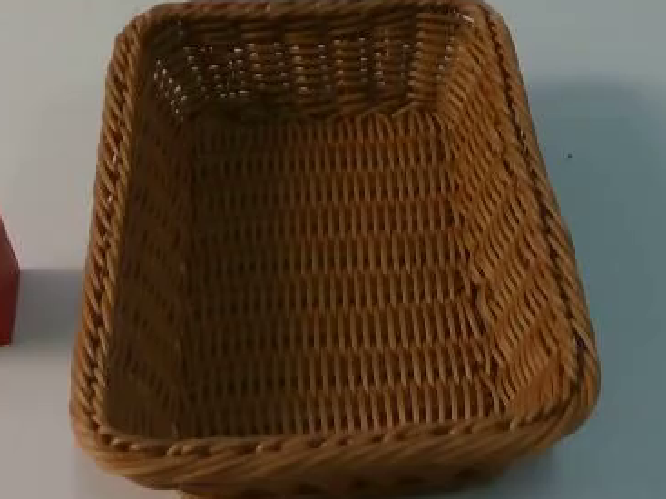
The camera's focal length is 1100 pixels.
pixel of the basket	x=323, y=240
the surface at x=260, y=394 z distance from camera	0.490 meters.
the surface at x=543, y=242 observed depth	0.460 meters.
